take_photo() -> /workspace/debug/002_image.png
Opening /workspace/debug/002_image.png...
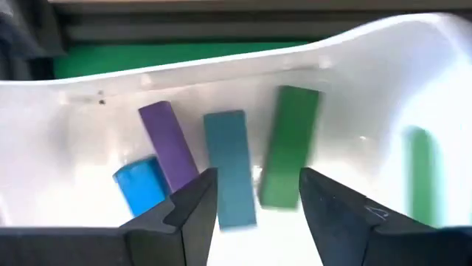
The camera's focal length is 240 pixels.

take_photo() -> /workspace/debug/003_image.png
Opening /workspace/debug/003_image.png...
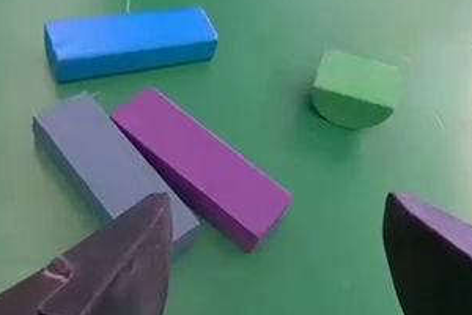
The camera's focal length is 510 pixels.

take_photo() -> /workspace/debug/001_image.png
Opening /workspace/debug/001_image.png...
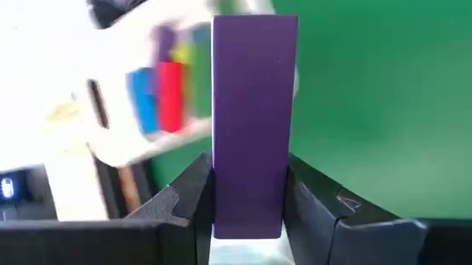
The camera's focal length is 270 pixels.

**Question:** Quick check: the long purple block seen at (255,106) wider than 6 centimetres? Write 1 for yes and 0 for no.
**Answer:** 0

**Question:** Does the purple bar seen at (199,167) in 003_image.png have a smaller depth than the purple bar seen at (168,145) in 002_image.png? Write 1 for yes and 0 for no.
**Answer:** 0

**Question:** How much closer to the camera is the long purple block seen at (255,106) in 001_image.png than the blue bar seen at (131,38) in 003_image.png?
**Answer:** 14.5 centimetres

